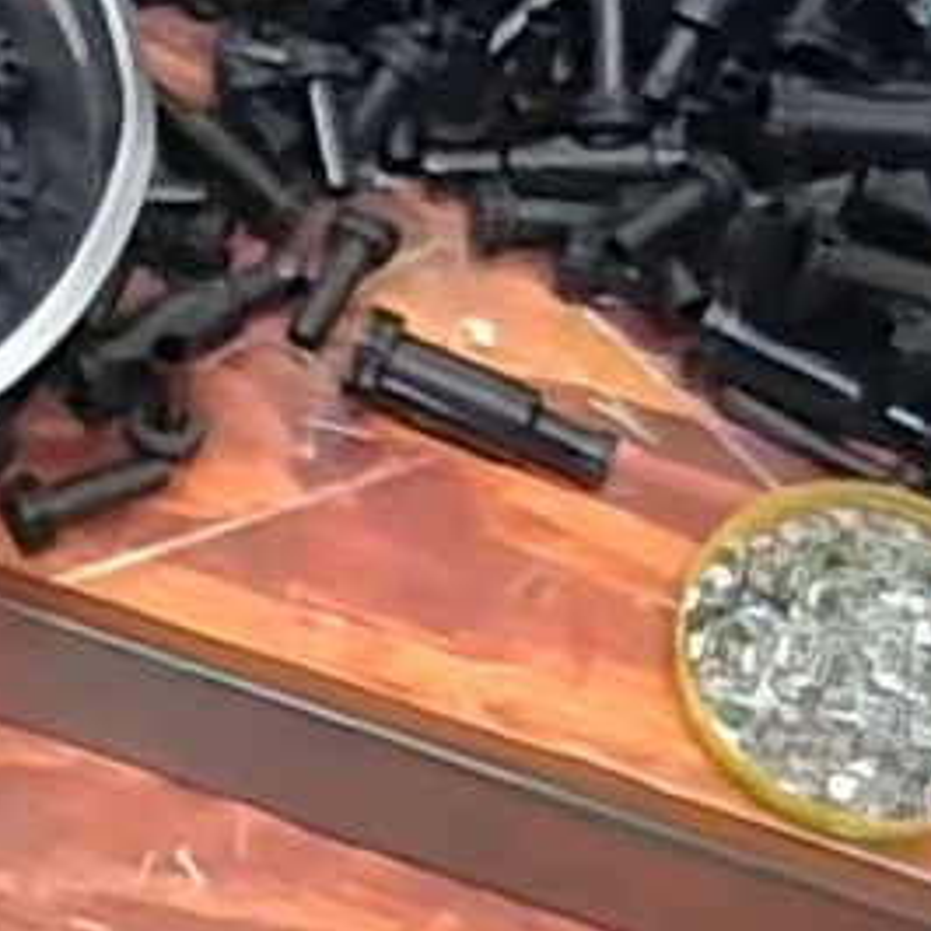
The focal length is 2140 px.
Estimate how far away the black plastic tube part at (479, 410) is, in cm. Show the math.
Endpoints: (353, 346), (610, 474)
Actual size ≈ 6.8 cm
Size in pixels = √((610 − 353)² + (474 − 346)²) = 287 px
Distance from the camera = focal length × actual size / size in pixels = 2140 × 6.8 / 287 = 50.7 cm
